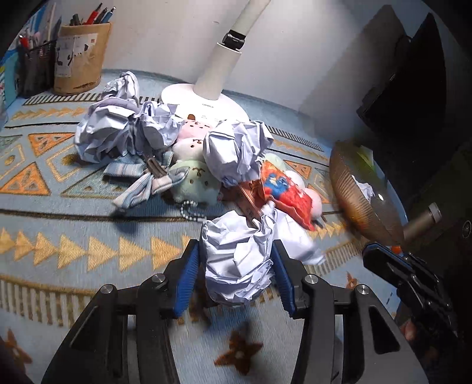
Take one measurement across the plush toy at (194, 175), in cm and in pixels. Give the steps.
Physical span ≈ 3.8 cm
Opposite edges: (193, 201), (196, 160)
Span in pixels = √((196 − 193)² + (201 − 160)²) = 41 px
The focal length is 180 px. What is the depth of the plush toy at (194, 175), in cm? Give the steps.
Depth = focal length × physical span / span in pixels = 180 × 3.8 / 41 = 16.7 cm
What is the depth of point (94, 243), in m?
0.106
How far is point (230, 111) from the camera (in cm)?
29.1
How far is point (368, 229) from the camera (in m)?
0.238
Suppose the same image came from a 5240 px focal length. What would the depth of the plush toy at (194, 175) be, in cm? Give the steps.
Depth = focal length × physical span / span in pixels = 5240 × 3.8 / 41 = 485.7 cm
